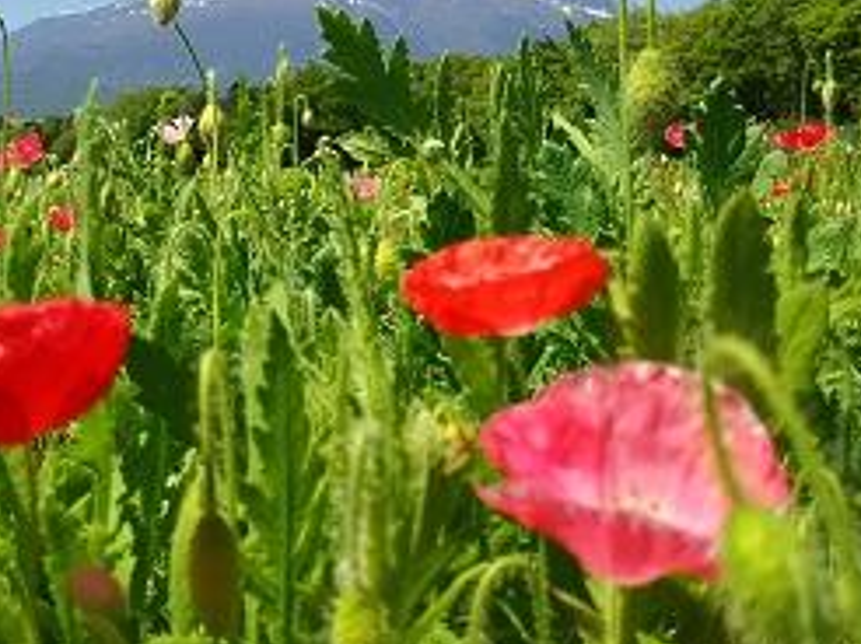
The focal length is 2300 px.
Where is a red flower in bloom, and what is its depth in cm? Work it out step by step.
Pixel: (628, 470)
Opposite edges: (488, 453), (785, 484)
Apparent size = sqrt((785 - 488)**2 + (484 - 453)**2) = 299 px
Actual size ~ 5.7 cm
Distance = focal length * actual size / apparent size = 2300 * 5.7 / 299 = 43.8 cm
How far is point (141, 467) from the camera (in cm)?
61.9
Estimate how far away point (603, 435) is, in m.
0.443
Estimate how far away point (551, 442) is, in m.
0.438
